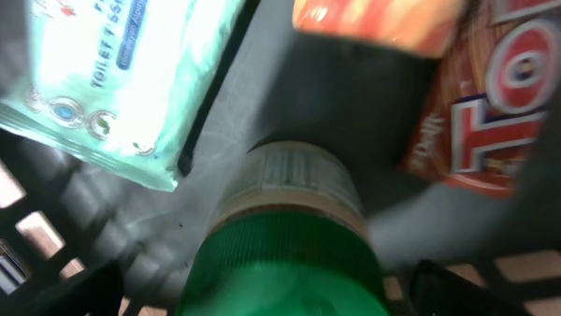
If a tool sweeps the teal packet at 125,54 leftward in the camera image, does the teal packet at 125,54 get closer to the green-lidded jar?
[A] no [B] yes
A
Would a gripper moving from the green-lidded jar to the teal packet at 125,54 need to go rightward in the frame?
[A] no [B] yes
A
